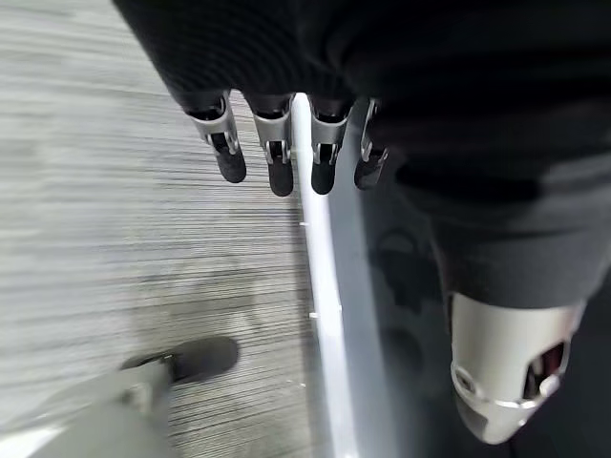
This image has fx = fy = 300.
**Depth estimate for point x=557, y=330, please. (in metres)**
It's about 0.063 m away.

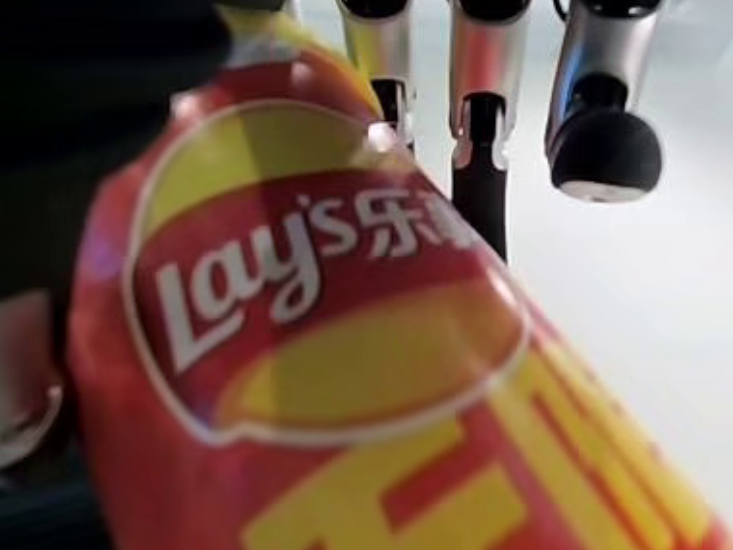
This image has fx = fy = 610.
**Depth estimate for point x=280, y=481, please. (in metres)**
It's about 0.065 m away.

